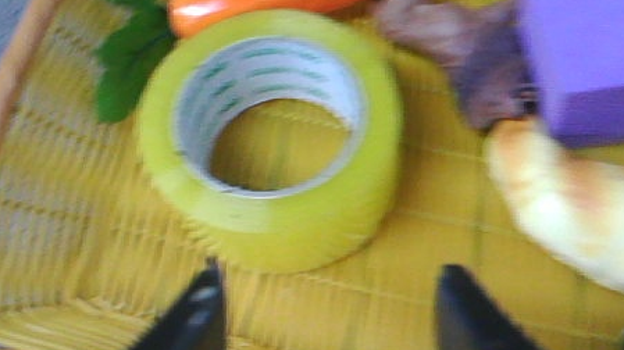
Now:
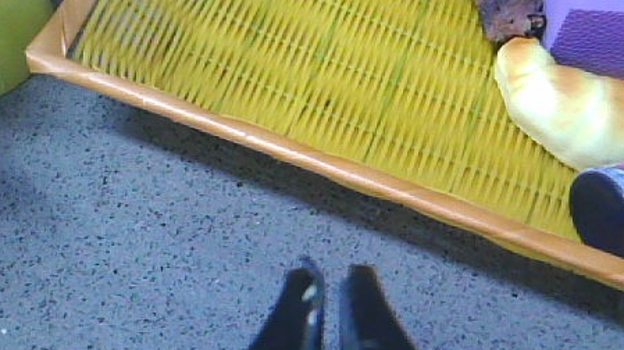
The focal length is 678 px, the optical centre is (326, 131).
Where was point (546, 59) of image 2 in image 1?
[551, 153]
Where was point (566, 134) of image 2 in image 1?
[598, 261]
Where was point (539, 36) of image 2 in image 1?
[536, 114]
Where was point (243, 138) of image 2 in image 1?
out of view
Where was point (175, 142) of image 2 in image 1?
out of view
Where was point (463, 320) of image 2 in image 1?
out of view
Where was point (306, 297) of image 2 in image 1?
on the gripper
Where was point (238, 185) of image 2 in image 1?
out of view
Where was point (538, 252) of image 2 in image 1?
out of view
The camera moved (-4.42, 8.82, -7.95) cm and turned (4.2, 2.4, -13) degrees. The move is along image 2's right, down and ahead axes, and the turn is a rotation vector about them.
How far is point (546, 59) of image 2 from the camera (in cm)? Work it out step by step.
In image 1: (551, 153)
Lens distortion: small
Corrected for the turn = (551, 153) rotated by (-4.2, -2.4, 13) degrees = (506, 249)
Disparity in y = 249 - 59 = 190 px
Pixels from centre = 249 - 131 = 118 px
Depth = (focal length × move down - pixels from centre × move ahead) / disparity = (678 × 8.82 - 118 × (-7.95)) / 190 = (5979.96 - (-938.1)) / 190 = 6918.06 / 190 = 36.4 cm
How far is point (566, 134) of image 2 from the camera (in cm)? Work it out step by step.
In image 1: (598, 261)
Lens distortion: small
Corrected for the turn = (598, 261) rotated by (-4.2, -2.4, 13) degrees = (529, 366)
Disparity in y = 366 - 134 = 232 px
Pixels from centre = 366 - 131 = 235 px
Depth = (focal length × move down - pixels from centre × move ahead) / disparity = (678 × 8.82 - 235 × (-7.95)) / 232 = (5979.96 - (-1868.25)) / 232 = 7848.21 / 232 = 33.8 cm
